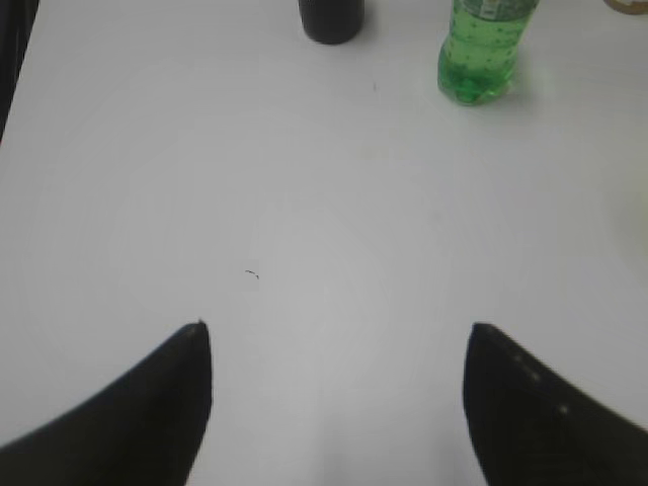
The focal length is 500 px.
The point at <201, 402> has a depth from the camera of 0.11 metres.
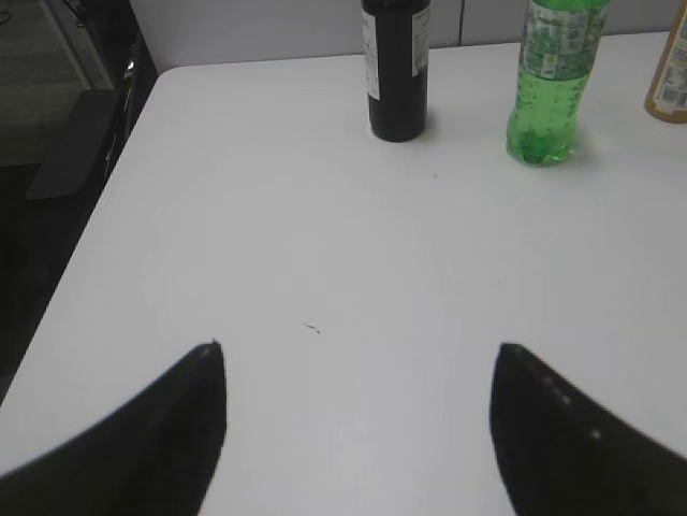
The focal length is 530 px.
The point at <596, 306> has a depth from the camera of 0.39 metres.
